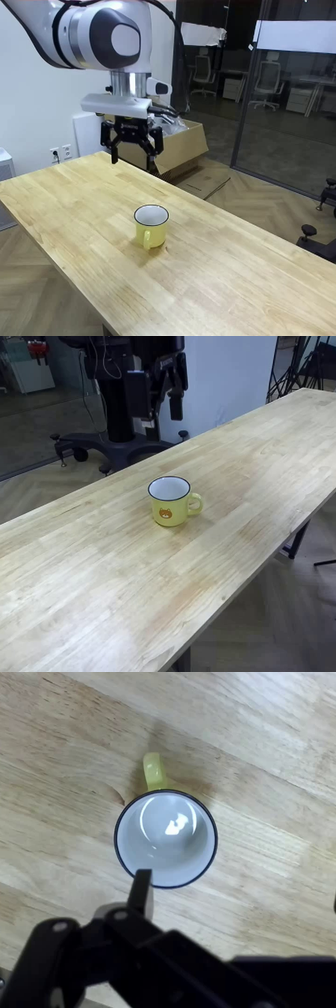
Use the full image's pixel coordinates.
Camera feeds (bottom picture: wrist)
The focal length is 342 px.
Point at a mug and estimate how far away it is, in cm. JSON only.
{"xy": [166, 836], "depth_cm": 39.2}
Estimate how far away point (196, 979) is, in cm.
8.0
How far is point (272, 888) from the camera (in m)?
0.42
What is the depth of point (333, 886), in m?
0.42
